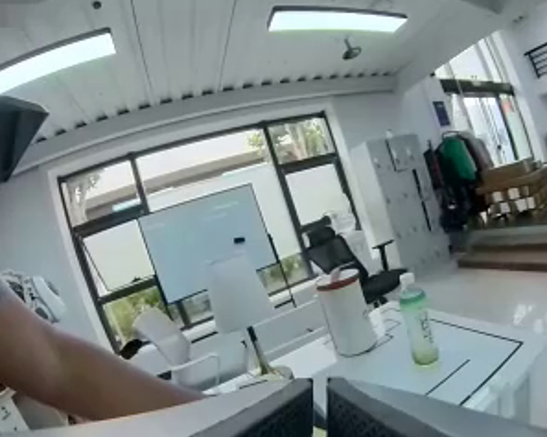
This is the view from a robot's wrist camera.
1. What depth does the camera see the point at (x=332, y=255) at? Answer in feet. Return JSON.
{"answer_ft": 8.7}
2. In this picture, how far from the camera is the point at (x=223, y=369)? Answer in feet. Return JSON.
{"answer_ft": 5.0}
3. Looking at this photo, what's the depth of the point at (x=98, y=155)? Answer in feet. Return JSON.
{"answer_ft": 9.8}
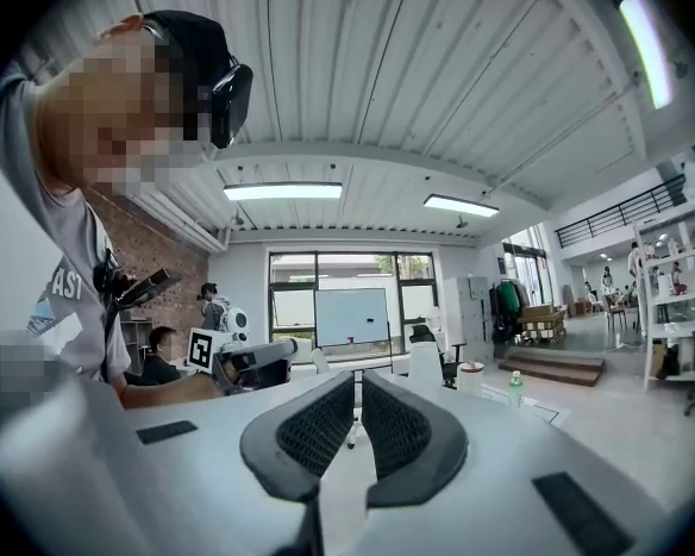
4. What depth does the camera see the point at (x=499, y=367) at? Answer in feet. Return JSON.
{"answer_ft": 8.4}
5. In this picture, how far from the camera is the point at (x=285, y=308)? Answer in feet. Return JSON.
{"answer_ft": 11.0}
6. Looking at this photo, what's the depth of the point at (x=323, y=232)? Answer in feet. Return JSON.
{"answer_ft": 10.8}
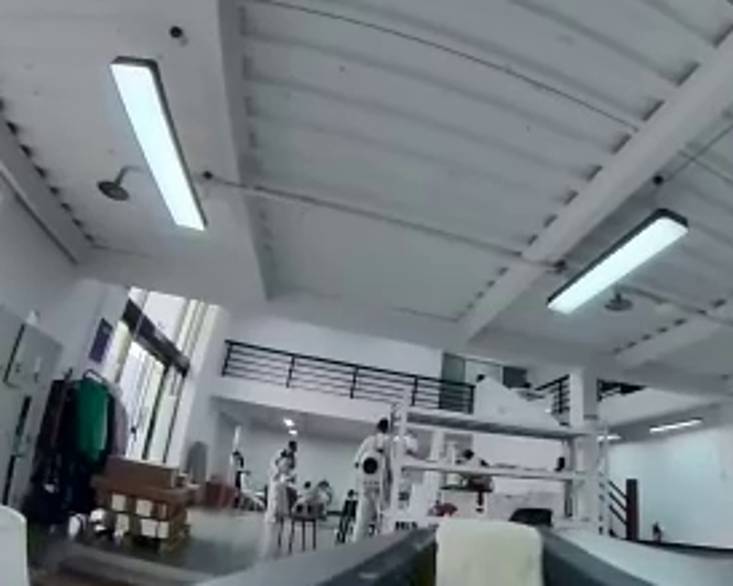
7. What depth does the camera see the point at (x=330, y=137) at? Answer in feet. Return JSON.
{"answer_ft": 7.2}
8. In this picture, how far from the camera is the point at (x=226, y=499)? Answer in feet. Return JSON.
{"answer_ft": 26.3}
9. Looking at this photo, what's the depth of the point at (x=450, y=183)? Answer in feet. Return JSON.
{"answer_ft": 7.6}
